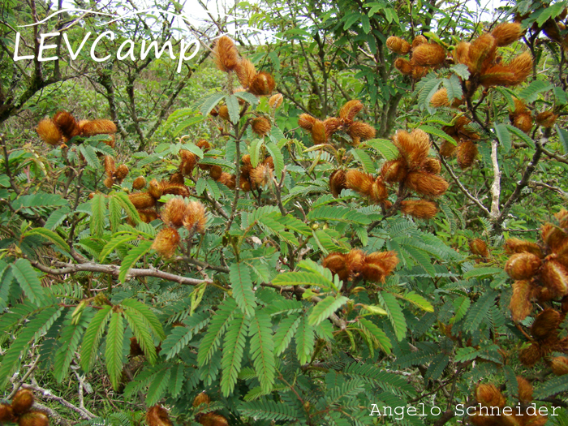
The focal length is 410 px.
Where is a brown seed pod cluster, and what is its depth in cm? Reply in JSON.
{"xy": [415, 173], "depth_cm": 32.8}
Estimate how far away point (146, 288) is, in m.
0.394
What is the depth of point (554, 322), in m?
0.326
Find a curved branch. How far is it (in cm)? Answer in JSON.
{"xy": [116, 271], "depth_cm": 31.2}
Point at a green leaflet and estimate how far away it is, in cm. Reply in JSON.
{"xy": [233, 352], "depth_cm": 27.9}
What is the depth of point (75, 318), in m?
0.281
